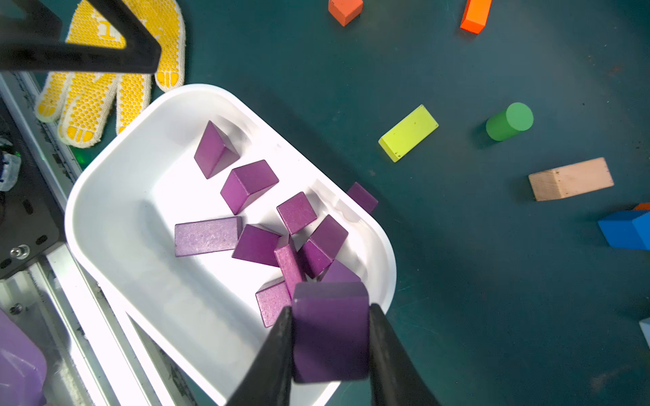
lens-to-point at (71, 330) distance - 9 inches
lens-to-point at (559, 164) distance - 11 inches
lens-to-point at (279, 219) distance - 10 inches
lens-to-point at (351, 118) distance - 10 inches
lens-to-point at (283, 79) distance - 11 inches
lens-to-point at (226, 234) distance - 9 inches
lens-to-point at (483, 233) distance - 10 inches
